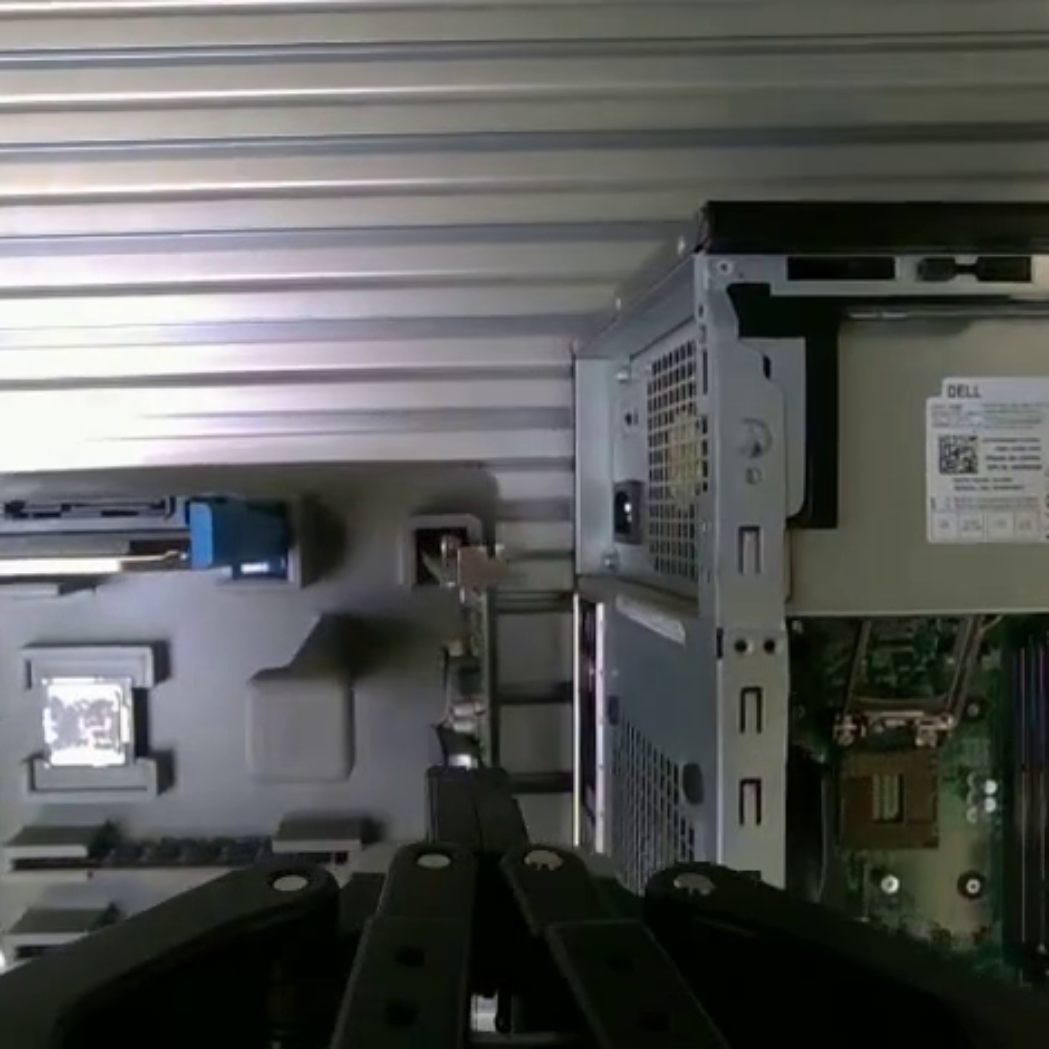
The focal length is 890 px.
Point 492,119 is 0.0 cm above the table.
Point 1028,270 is 16.4 cm above the table.
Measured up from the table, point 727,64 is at 0.0 cm.
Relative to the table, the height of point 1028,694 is 1.5 cm.
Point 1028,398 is 15.4 cm above the table.
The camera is 37.8 cm above the table.
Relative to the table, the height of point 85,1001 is 29.3 cm.
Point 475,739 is 7.2 cm above the table.
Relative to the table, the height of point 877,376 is 15.4 cm.
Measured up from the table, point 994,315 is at 15.5 cm.
